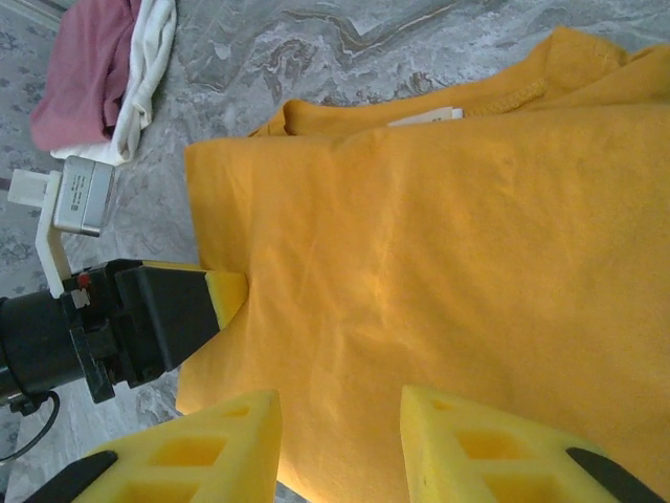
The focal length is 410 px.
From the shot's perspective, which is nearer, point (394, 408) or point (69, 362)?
point (394, 408)

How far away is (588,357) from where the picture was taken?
14.3 cm

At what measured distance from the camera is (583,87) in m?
0.17

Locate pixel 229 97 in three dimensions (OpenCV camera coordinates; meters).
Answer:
(-0.090, -0.130, 0.344)

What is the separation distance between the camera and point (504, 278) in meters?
0.16

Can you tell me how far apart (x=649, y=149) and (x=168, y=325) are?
9.04 inches

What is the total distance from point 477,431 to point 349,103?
22.7 cm

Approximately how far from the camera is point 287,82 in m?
0.30

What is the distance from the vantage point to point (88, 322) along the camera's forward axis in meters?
0.21

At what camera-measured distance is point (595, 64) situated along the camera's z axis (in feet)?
0.55

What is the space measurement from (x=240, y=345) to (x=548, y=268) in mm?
175

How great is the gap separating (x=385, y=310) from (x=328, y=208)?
6.4 centimetres

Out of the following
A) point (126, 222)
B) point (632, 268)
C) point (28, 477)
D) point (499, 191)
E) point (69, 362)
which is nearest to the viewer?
point (632, 268)

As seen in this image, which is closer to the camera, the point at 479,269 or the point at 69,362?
the point at 479,269

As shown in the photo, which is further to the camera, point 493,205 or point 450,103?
point 450,103

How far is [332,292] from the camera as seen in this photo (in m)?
0.21

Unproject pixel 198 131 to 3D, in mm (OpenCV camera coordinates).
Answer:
(-125, -109, 368)

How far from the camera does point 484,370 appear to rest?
162 millimetres

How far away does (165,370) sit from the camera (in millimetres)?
225

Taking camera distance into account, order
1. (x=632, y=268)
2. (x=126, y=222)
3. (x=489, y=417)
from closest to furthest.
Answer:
(x=489, y=417)
(x=632, y=268)
(x=126, y=222)

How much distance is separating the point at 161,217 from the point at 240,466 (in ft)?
1.21

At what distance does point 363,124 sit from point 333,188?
0.06 m

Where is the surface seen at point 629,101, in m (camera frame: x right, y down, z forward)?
(0.110, -0.057, 0.152)
